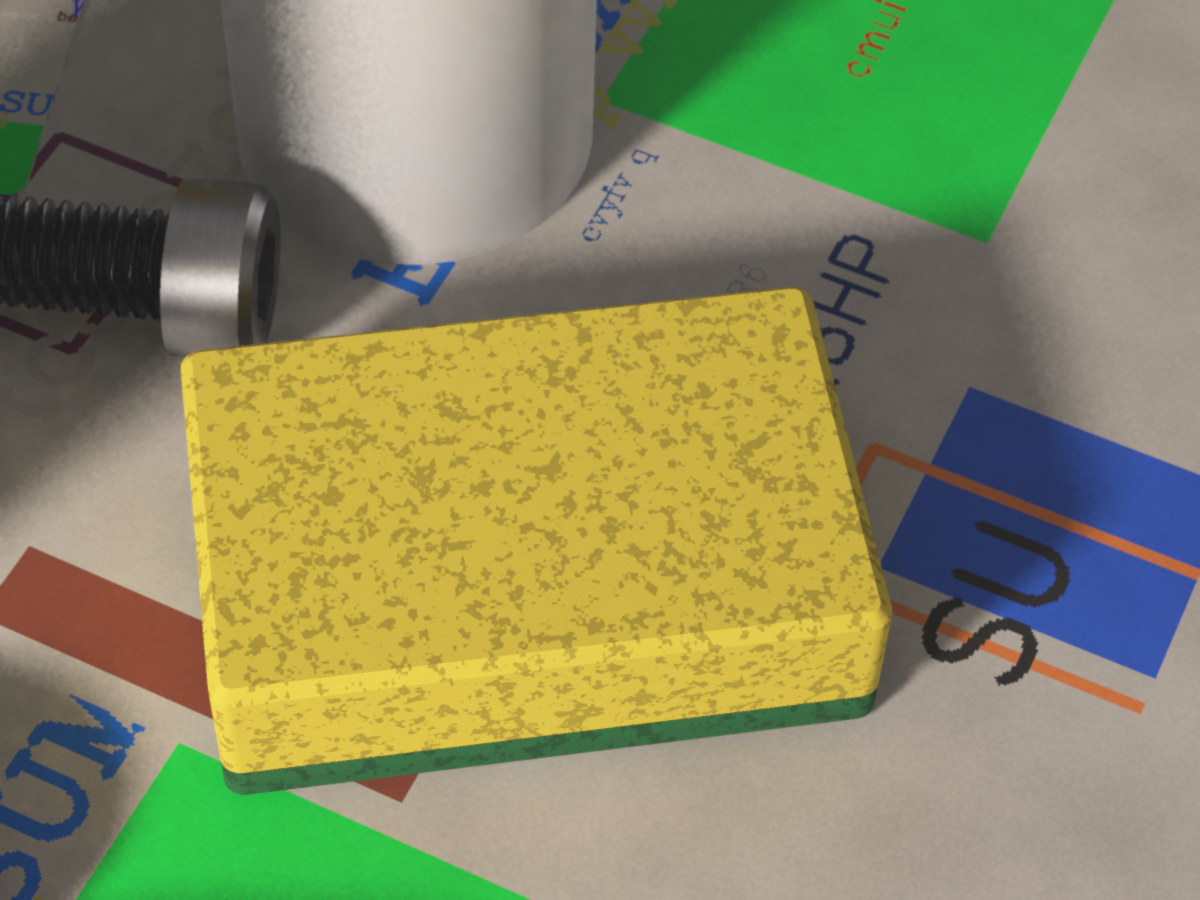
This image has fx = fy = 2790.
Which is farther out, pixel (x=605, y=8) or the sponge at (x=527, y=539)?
pixel (x=605, y=8)
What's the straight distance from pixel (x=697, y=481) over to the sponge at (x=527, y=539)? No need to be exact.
about 29mm
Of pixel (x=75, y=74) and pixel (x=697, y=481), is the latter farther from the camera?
no
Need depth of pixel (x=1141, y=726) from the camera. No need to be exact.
about 450mm
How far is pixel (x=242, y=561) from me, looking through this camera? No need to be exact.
about 429mm
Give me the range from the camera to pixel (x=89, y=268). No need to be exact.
about 474mm
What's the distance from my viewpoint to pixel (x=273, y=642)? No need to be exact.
about 421mm
